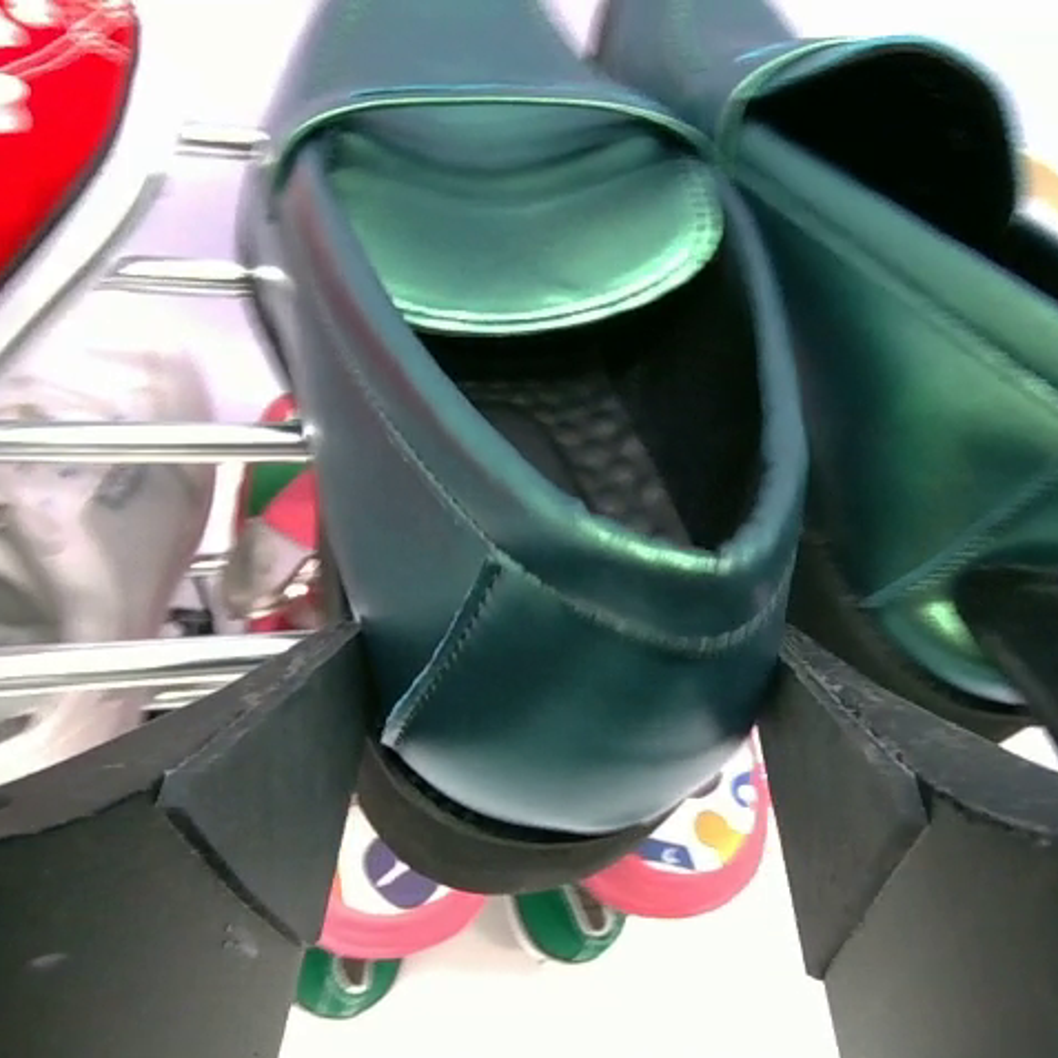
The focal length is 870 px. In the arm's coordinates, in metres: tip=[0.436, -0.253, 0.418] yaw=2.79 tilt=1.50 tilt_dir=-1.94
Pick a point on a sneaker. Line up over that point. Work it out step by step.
Sneaker: pixel (45, 553)
Where the gripper would land: (427, 882)
Gap right in the picture ~ -0.136 m
Gap up in the picture ~ 0.083 m
Picture right, in the arm's axes = (cos(yaw), sin(yaw)) = (cos(2.79), sin(2.79)) = (-0.939, 0.344)
Picture up, in the arm's axes = (-sin(yaw), cos(yaw)) = (-0.344, -0.939)
Move = gap right * picture right + gap up * picture up = -0.136 * (-0.939, 0.344) + 0.083 * (-0.344, -0.939) = (0.099, -0.125) m
New position = tip + move = (0.436, -0.253) + (0.099, -0.125) = (0.535, -0.378) m
Length of the move = sqrt(0.099**2 + (-0.125)**2) = 0.159 m
Lined up before the move (within 0.02 m)? 0.159 >= 0.02, so no
